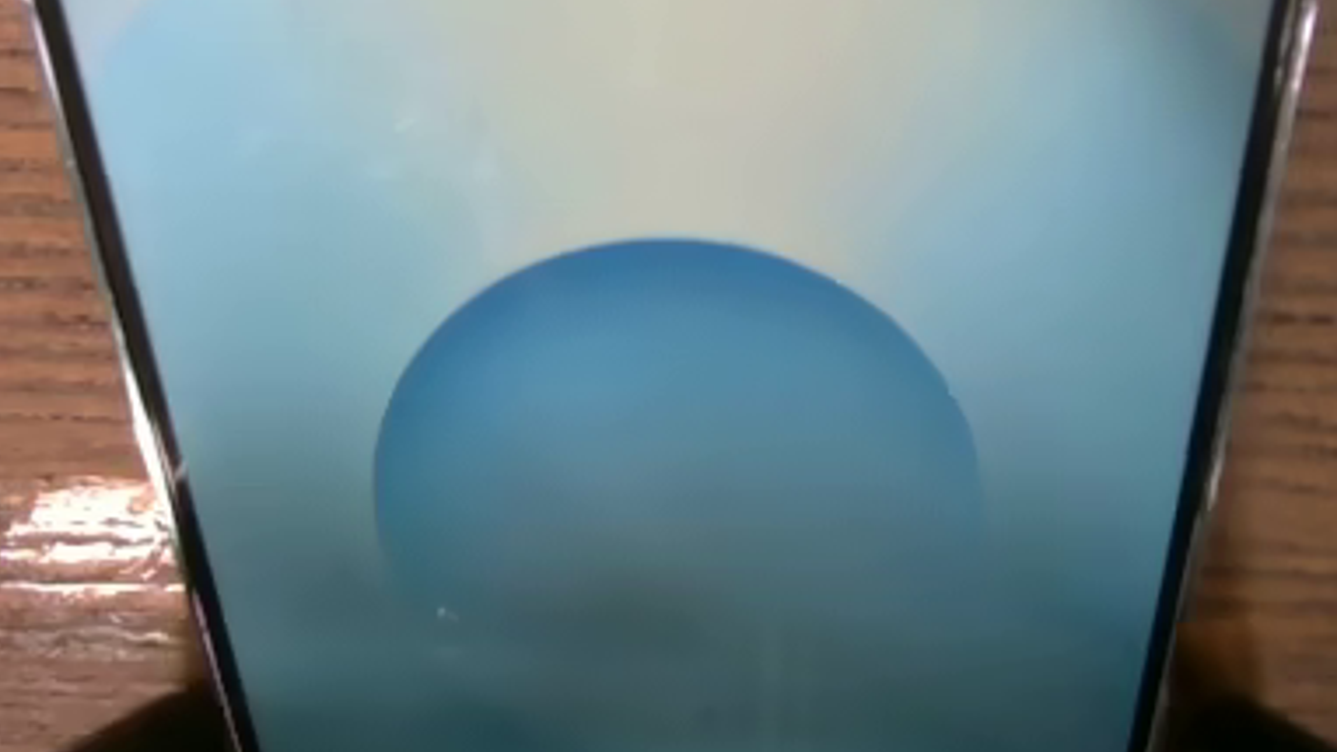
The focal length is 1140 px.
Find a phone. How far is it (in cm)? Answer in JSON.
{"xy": [677, 92], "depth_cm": 6.5}
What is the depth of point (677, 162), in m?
0.067
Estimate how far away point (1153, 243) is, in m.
0.069
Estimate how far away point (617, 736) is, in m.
0.086
